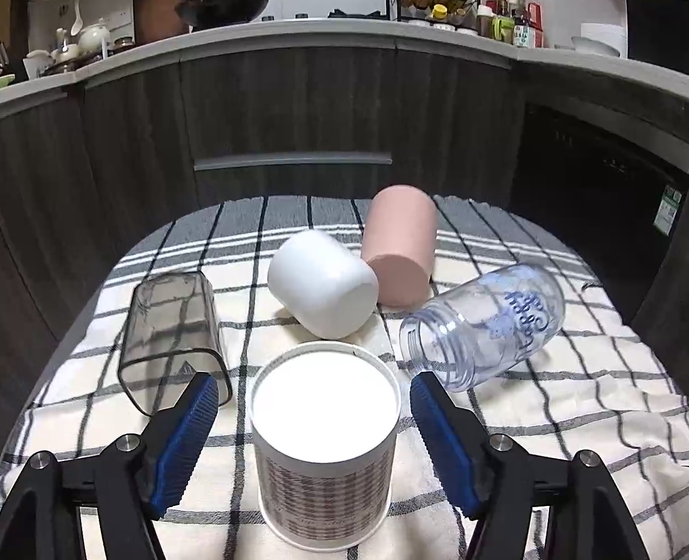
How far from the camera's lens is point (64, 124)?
0.64 meters

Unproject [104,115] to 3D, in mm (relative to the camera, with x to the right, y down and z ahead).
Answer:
(-724, -523, 736)

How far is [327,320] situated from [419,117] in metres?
0.83

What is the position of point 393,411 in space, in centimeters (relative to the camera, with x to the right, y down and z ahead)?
(1.7, 4.2, 10.2)

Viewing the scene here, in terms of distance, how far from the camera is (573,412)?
0.19 meters

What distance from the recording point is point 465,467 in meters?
0.07

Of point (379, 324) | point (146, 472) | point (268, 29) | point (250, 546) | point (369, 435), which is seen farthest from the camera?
point (268, 29)

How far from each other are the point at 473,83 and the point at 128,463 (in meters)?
1.05

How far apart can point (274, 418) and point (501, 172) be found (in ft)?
3.55

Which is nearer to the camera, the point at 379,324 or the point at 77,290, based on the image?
the point at 379,324

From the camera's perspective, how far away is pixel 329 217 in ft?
1.41

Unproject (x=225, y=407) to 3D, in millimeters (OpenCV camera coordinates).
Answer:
(-77, 84, 196)

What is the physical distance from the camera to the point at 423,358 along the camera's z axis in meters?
0.20

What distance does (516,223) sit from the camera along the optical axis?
1.468 ft

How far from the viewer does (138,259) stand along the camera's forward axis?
340 millimetres

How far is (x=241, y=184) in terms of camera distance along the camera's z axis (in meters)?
0.94

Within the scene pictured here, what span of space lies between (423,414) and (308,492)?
47mm

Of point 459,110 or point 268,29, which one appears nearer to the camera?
point 268,29

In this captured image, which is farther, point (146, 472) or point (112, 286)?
point (112, 286)

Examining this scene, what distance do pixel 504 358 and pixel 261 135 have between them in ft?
2.88

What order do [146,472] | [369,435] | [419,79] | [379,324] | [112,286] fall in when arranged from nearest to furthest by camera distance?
[146,472] → [369,435] → [379,324] → [112,286] → [419,79]

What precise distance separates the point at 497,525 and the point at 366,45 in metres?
0.96

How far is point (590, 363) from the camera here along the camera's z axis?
229mm
